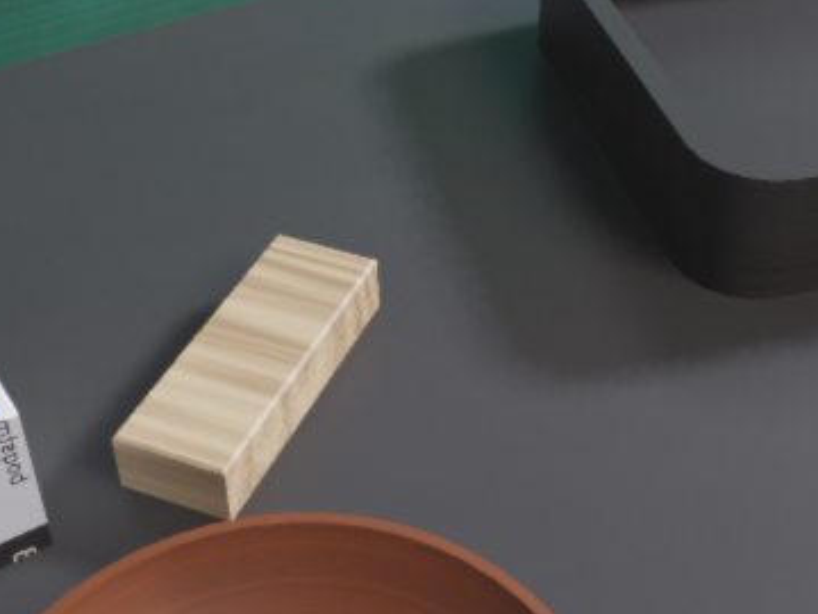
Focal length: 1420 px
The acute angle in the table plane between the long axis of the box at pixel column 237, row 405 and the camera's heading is 24 degrees.
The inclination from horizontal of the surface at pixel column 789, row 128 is 0 degrees.
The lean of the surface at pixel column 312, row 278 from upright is 90 degrees.
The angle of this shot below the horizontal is 41 degrees.
